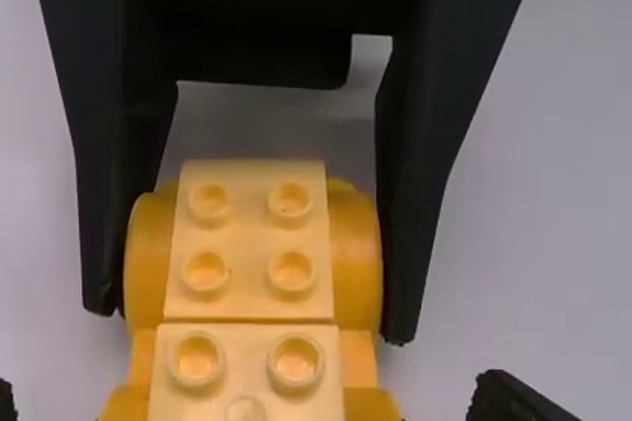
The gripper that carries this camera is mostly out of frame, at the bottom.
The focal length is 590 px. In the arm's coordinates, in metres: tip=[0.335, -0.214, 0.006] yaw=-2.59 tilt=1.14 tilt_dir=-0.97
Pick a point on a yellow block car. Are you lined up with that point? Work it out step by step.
Yellow block car: at (243, 414)
Going straight down, the gripper lands at: (244, 411)
Error right in the image: about 0.000 m
Error up in the image: about 0.000 m
Image right, in the arm's axes = (cos(yaw), sin(yaw)) = (cos(-2.59), sin(-2.59)) = (-0.852, -0.524)
Image up, in the arm's axes = (-sin(yaw), cos(yaw)) = (0.524, -0.852)
Move = error right * image right + error up * image up = 0.000 * (-0.852, -0.524) + 0.000 * (0.524, -0.852) = (0.000, 0.000) m
Goal = tip + move = (0.335, -0.214) + (0.000, 0.000) = (0.335, -0.214) m
Length of the move = sqrt(0.000^2 + 0.000^2) = 0.000 m
Lined up (within 0.02 m)? 0.000 < 0.02, so yes
